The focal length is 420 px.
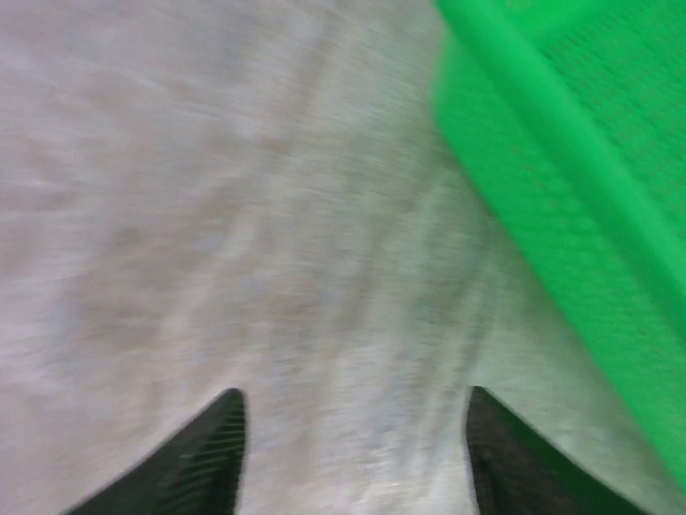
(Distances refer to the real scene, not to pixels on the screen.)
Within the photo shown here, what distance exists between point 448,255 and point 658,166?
0.132 meters

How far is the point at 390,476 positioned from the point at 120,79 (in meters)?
0.210

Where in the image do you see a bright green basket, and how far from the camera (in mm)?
(580, 162), 102 mm

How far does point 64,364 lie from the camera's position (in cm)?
16.2

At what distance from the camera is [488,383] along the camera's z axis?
0.184m

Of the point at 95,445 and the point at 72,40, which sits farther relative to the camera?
the point at 72,40

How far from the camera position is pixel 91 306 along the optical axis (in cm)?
16.7

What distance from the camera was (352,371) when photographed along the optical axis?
0.177 meters

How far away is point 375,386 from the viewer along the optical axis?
17.7cm

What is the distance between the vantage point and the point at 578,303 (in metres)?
0.167

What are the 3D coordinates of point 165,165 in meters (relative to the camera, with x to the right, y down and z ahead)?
(-0.080, -0.041, 0.184)

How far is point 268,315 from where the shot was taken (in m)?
0.177

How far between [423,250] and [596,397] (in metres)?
0.104

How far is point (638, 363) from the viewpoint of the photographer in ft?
0.485

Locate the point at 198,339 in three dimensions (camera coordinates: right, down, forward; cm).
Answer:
(-6.0, 3.3, 17.1)

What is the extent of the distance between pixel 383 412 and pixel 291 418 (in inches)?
1.50

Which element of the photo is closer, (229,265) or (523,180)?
(523,180)

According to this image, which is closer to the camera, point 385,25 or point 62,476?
point 62,476
